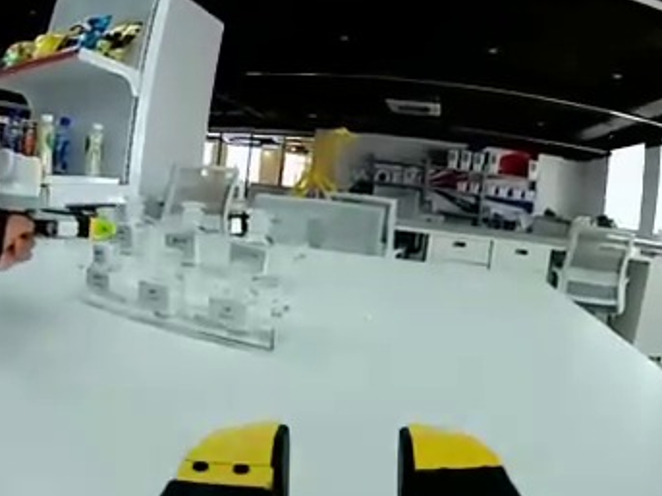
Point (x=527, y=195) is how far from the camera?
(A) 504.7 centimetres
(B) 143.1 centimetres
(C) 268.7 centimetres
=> A
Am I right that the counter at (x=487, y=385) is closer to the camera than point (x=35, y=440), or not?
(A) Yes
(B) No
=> B
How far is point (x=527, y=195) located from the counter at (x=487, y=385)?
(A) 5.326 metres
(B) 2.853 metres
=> A
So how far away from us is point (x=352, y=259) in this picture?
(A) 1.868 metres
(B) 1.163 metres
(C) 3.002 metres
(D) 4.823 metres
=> B
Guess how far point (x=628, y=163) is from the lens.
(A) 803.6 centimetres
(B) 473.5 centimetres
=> B
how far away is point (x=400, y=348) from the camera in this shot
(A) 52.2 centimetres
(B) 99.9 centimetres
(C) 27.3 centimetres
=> A
